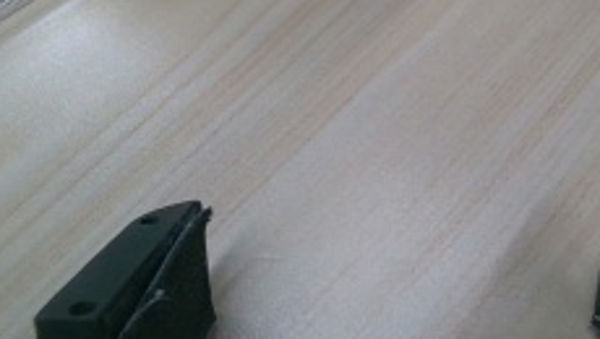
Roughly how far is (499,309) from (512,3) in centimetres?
8.4

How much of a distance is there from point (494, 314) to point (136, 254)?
0.217 feet

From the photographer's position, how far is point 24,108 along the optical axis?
0.136 m

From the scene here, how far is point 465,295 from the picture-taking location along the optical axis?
10.5 centimetres

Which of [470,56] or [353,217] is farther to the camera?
[470,56]

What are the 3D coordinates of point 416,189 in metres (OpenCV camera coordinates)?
(0.025, 0.004, 0.118)

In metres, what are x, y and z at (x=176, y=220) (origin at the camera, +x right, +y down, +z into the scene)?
(-0.018, 0.007, 0.084)

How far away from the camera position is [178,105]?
0.439ft

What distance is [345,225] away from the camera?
0.114 m

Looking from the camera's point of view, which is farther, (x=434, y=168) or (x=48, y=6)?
(x=48, y=6)

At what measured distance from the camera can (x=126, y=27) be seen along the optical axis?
0.148 metres

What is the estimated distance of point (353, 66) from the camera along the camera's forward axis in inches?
5.40

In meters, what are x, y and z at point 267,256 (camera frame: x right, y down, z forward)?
(-0.006, 0.017, 0.112)

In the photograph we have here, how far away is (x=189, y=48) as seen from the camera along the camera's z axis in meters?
0.143

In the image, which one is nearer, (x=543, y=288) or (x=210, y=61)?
(x=543, y=288)

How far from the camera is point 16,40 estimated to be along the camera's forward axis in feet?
0.483

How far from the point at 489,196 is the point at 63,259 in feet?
0.285

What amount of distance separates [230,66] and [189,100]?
14 millimetres

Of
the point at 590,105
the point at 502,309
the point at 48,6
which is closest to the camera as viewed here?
the point at 502,309

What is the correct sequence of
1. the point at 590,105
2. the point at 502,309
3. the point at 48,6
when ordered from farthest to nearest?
the point at 48,6 → the point at 590,105 → the point at 502,309

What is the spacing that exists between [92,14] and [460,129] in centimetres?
9.7

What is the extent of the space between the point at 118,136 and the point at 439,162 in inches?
2.79

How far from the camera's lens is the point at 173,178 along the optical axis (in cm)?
12.3
